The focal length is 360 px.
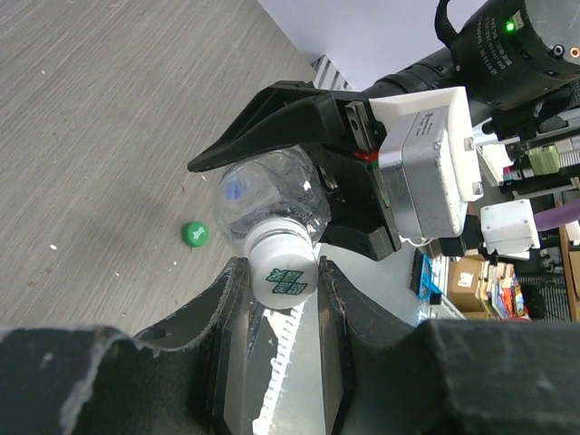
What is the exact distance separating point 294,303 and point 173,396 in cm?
9.4

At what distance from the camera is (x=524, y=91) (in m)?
0.175

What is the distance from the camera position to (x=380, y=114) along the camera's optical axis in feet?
0.559

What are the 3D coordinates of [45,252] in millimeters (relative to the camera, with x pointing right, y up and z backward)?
(-221, -30, -317)

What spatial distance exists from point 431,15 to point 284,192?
1.888 feet

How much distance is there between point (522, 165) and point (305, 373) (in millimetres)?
4644

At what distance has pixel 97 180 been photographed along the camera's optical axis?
36.1 cm

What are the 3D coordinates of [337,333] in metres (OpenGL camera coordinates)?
(0.011, -0.026, -0.080)

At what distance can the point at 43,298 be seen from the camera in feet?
1.013

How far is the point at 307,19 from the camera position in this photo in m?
0.665

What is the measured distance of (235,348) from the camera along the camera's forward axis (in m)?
0.095

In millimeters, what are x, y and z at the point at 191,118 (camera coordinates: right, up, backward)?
(-128, 131, -459)

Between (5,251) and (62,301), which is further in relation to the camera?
(62,301)

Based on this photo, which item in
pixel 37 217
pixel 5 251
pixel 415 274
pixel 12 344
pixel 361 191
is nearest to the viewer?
pixel 12 344

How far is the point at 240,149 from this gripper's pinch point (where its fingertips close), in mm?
90

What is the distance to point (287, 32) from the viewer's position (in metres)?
0.673

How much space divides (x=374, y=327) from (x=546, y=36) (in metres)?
0.151

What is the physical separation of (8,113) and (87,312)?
0.636 feet

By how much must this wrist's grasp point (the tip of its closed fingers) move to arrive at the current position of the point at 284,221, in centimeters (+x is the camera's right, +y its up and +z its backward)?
(0.0, 1.7, -0.7)

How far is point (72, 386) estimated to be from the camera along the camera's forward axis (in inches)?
1.21

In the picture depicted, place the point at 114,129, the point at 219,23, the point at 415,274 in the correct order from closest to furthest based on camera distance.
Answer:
the point at 114,129 → the point at 219,23 → the point at 415,274

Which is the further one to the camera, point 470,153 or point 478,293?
point 478,293

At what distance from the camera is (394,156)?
5.09 inches

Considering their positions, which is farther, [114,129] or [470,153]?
[114,129]

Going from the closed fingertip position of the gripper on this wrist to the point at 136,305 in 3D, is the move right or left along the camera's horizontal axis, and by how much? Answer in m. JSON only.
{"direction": "left", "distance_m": 0.155}

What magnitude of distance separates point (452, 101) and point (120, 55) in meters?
0.401

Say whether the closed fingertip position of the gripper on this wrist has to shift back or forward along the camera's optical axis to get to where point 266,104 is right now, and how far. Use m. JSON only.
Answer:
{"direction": "forward", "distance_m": 0.078}
